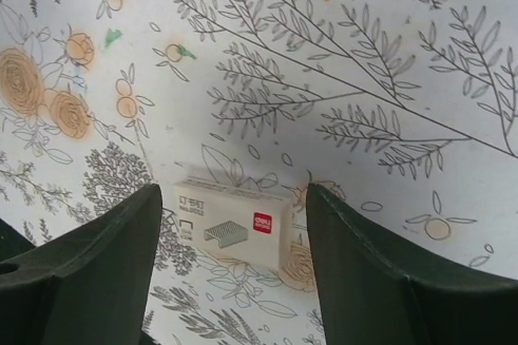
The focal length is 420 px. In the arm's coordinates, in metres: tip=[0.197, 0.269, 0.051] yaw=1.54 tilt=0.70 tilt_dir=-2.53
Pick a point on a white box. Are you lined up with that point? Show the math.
White box: at (242, 225)
Spot straight below the gripper: (273, 158)
Gap right in the image ~ -0.007 m
Gap up in the image ~ -0.027 m
Image right, in the arm's axes = (cos(yaw), sin(yaw)) = (cos(1.54), sin(1.54)) = (0.031, 1.000)
Image up, in the arm's axes = (-sin(yaw), cos(yaw)) = (-1.000, 0.031)
Move = gap right * image right + gap up * image up = -0.007 * (0.031, 1.000) + (-0.027) * (-1.000, 0.031) = (0.027, -0.008) m
New position = tip + move = (0.197, 0.269) + (0.027, -0.008) = (0.224, 0.261) m
Distance to move = sqrt(0.027**2 + (-0.008)**2) = 0.028 m
Lined up (within 0.02 m)? 0.028 >= 0.02, so no
